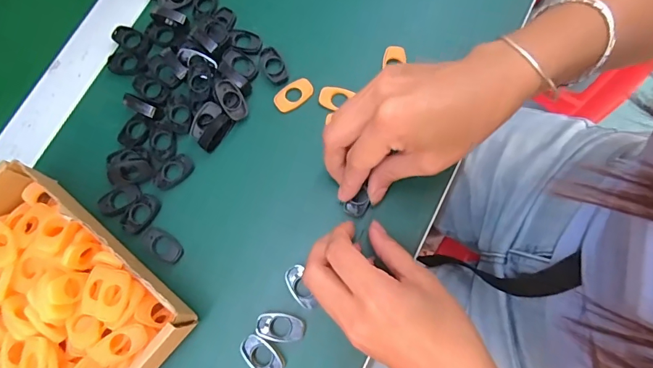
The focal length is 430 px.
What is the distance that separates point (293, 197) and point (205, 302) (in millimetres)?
103

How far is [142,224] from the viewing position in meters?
0.320

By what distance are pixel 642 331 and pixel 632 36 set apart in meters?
0.210

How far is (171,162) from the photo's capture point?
33.2 cm

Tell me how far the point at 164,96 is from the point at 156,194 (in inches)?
3.22

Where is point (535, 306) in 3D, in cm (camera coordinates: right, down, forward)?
(18.6, 10.9, 38.2)

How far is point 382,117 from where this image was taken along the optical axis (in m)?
0.251

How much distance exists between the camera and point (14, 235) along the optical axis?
0.293m

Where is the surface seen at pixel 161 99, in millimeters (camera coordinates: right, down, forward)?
(-133, -68, 347)

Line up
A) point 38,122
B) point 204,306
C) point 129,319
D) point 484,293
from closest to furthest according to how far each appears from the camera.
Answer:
point 129,319 → point 204,306 → point 38,122 → point 484,293

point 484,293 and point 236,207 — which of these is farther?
point 484,293

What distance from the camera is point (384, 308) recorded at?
0.802 feet

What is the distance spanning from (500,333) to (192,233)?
30.9 cm

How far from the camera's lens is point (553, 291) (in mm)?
359

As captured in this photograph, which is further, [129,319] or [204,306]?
[204,306]

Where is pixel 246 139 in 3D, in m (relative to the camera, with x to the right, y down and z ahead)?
(-0.063, -0.035, 0.339)

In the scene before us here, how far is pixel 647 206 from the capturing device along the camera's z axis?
0.712 ft

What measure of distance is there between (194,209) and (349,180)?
0.125m

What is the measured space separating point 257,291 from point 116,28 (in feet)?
0.811

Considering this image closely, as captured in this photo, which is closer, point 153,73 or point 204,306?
point 204,306

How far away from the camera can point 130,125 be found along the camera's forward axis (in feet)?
1.110

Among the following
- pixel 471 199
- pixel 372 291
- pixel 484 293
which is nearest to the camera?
pixel 372 291

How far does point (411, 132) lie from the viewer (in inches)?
10.02
